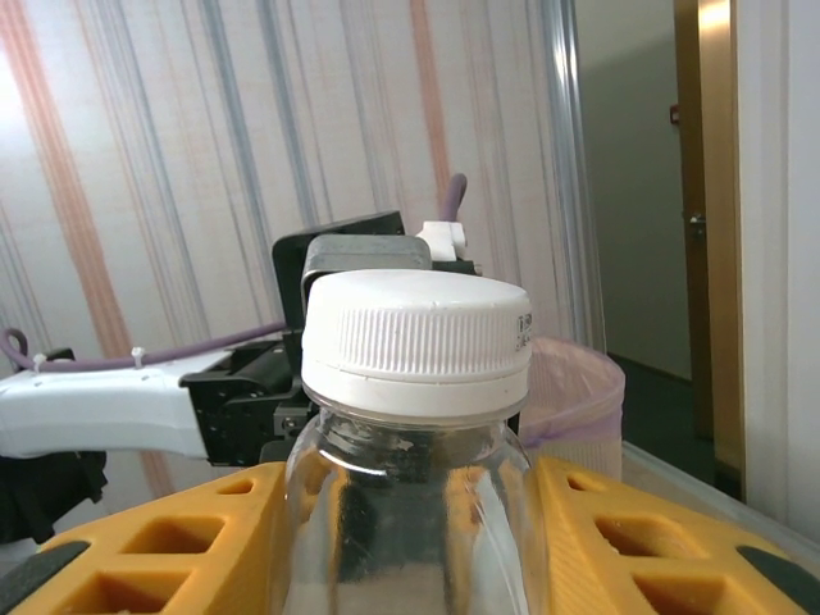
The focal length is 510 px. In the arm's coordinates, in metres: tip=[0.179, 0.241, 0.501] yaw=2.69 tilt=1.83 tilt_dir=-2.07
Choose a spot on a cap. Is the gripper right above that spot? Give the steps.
Cap: at (417, 332)
Spot straight below the gripper: (410, 486)
Gap right in the image ≈ 0.007 m
Gap up in the image ≈ -0.013 m (as if seen from straight overhead; perspective puts the point's pixel above the landing spot)
Image right, in the arm's axes = (cos(yaw), sin(yaw)) = (cos(2.69), sin(2.69)) = (-0.900, 0.436)
Image up, in the arm's axes = (-sin(yaw), cos(yaw)) = (-0.436, -0.900)
Move = gap right · image right + gap up · image up = 0.007 · (-0.900, 0.436) + (-0.013) · (-0.436, -0.900) = (-0.001, 0.015) m
New position = tip + move = (0.179, 0.241) + (-0.001, 0.015) = (0.178, 0.256) m
Length of the move = √((-0.001)² + 0.015²) = 0.015 m
Lined up (within 0.02 m)? 0.015 < 0.02, so yes
